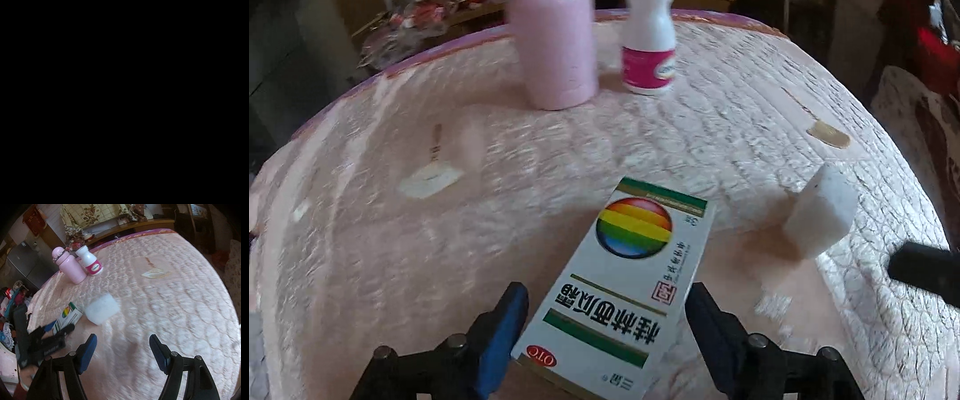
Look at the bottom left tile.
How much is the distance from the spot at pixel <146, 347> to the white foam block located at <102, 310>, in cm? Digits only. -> 9.6
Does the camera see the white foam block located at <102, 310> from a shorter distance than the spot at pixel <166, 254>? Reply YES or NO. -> YES
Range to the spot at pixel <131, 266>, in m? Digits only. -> 0.243
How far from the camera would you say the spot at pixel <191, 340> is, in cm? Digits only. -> 10.9
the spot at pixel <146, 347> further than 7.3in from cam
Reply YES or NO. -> NO
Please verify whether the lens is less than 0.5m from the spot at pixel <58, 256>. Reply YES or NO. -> YES
